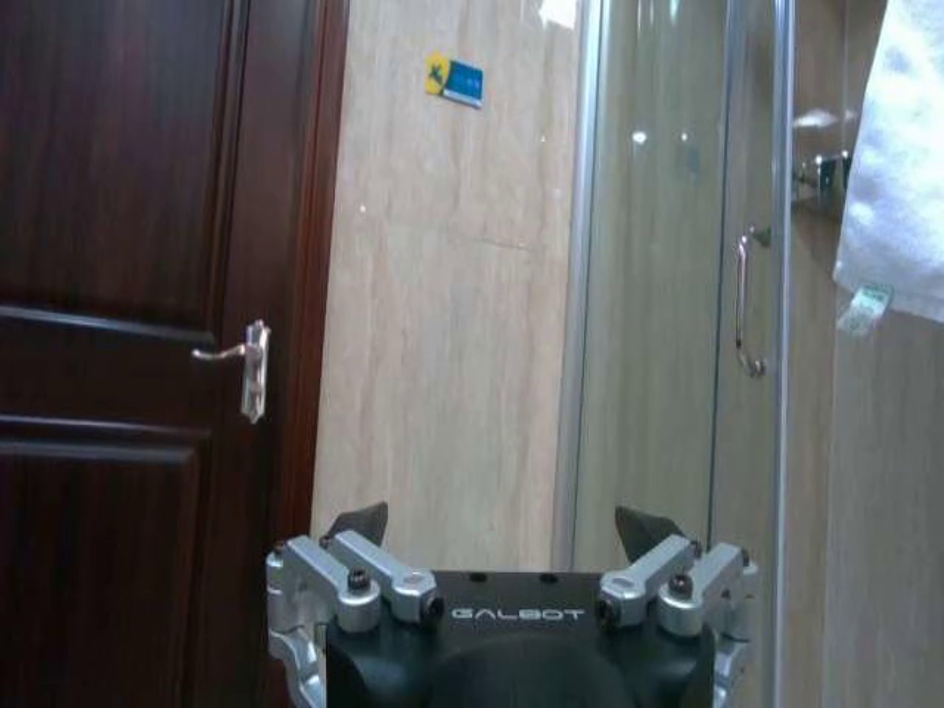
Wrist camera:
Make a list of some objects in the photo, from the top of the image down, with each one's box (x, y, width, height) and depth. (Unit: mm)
1. white towel: [835, 0, 109, 323], 508 mm
2. dark brown wooden door: [0, 0, 347, 707], 914 mm
3. glass shower door: [559, 0, 224, 707], 824 mm
4. blue and yellow sign: [425, 52, 59, 56], 1005 mm

